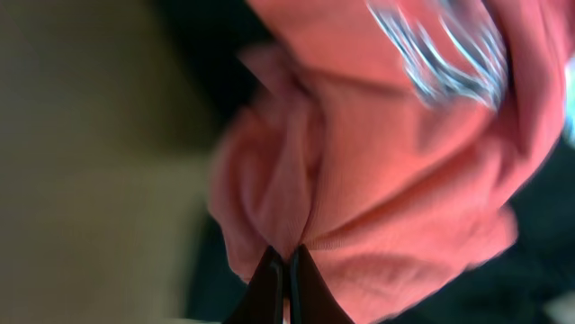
[request] How far does the camera sit from pixel <76, 167>? Spell it out.
[reply] Twenty centimetres.
[request] Work out how far pixel <130, 47> is from pixel <153, 112>. Spell it out.
[reply] Five centimetres.
[request] Between pixel <36, 106> and pixel <69, 71>, what's the distance? Spell it out.
[reply] Three centimetres.
[request] How far does the camera sit from pixel <117, 171>? Spell it out.
[reply] Twenty centimetres.
[request] Quick check: how far is pixel <23, 112> from pixel <117, 171>? Spell it out.
[reply] Seven centimetres.
[request] Need depth of pixel <130, 47> from the camera. Spell it out.
[reply] Nineteen centimetres.
